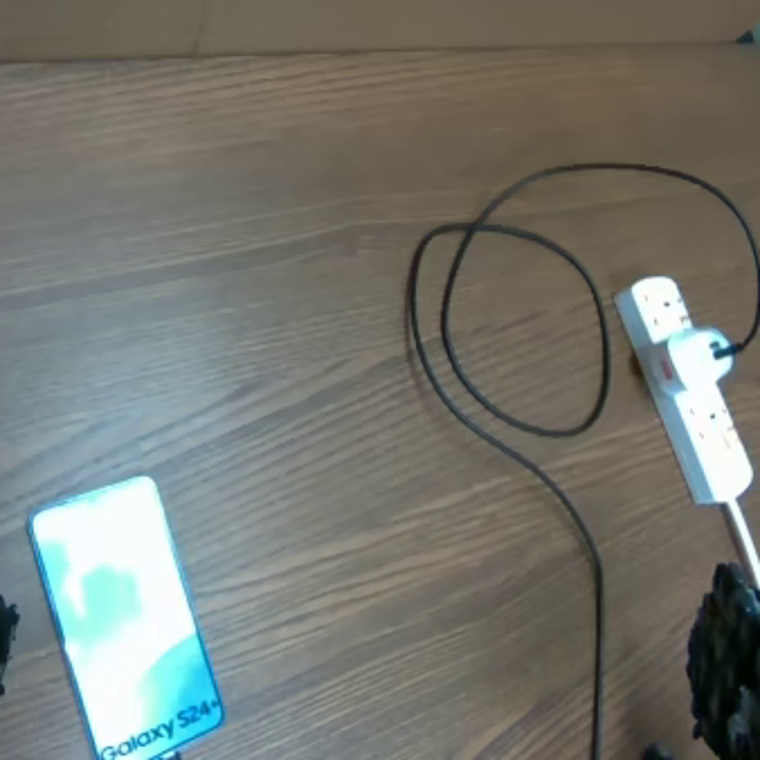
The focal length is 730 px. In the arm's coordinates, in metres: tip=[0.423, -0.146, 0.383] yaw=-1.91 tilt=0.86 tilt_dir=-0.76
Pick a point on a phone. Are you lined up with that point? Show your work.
Phone: at (120, 601)
Spot straight below the gripper: (77, 590)
Offset right in the picture ≈ 0.025 m
Offset up in the picture ≈ -0.006 m
Picture right, in the arm's axes = (cos(yaw), sin(yaw)) = (cos(-1.91), sin(-1.91)) = (-0.333, -0.943)
Picture up, in the arm's axes = (-sin(yaw), cos(yaw)) = (0.943, -0.333)
Move = offset right × picture right + offset up × picture up = 0.025 × (-0.333, -0.943) + (-0.006) × (0.943, -0.333) = (-0.014, -0.022) m
Goal = tip + move = (0.423, -0.146) + (-0.014, -0.022) = (0.409, -0.168) m
Distance to move = √((-0.014)² + (-0.022)²) = 0.026 m
Lined up (within 0.02 m)? 0.026 ≥ 0.02, so no
